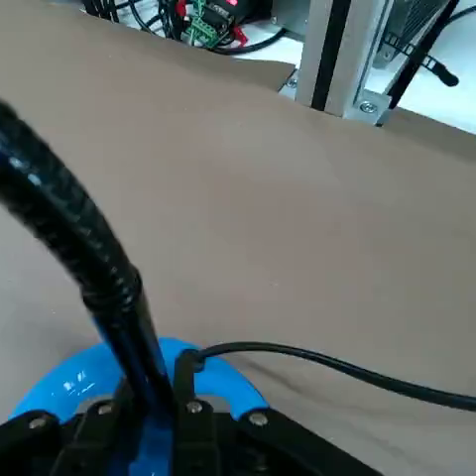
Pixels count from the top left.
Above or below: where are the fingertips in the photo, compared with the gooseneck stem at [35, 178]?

In the photo, the fingertips are below the gooseneck stem at [35, 178].

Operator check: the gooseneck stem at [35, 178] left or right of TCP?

It's left for the gooseneck stem at [35, 178].

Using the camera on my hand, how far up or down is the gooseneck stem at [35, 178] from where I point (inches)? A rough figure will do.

3in up.

